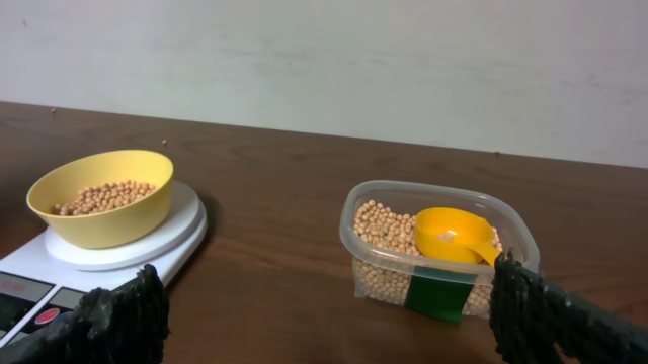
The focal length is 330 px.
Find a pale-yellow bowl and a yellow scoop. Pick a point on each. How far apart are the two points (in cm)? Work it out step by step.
Pale-yellow bowl: pixel (106, 229), depth ≈ 27.0 cm
Yellow scoop: pixel (453, 233), depth ≈ 29.6 cm
Gap across the image ≈ 29.7 cm
Depth gap = 29.6 - 27.0 = 2.6 cm
Distance = √(gap across the image² + depth gap²) = √(29.7² + 2.6²) = 29.8 cm
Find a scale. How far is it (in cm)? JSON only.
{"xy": [53, 271], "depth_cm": 29.2}
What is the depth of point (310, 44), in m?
0.556
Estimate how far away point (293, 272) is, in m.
0.330
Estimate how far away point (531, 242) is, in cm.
26.6
